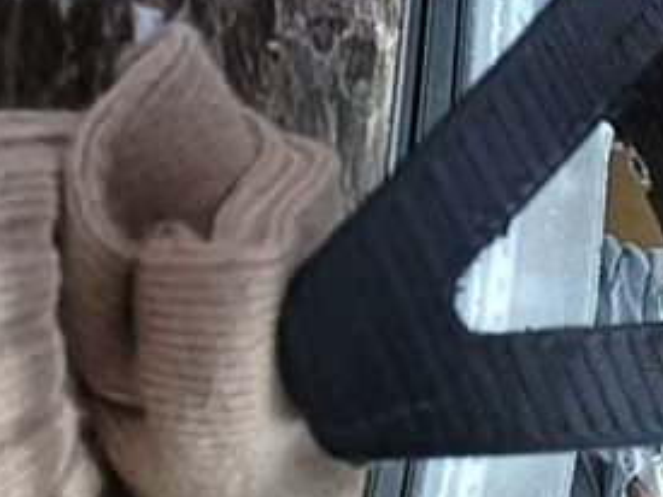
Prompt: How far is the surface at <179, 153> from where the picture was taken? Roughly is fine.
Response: 0.07 m

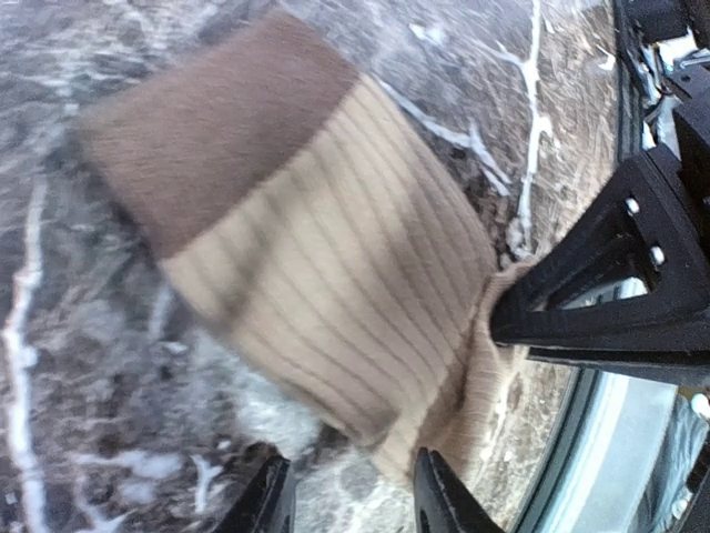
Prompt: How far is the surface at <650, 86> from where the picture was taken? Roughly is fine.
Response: 0.27 m

